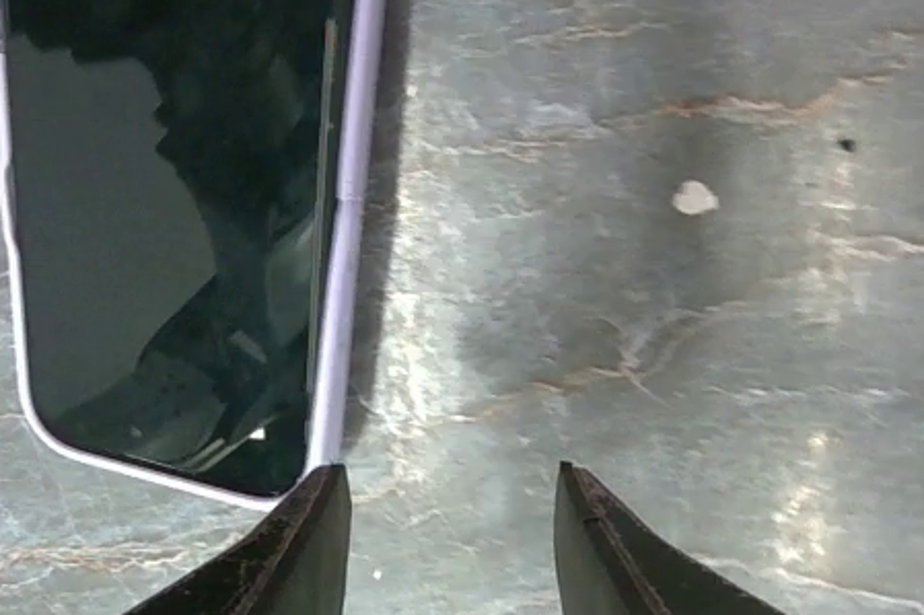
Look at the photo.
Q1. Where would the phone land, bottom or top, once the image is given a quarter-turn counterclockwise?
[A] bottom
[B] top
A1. A

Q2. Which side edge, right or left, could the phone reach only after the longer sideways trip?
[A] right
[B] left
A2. A

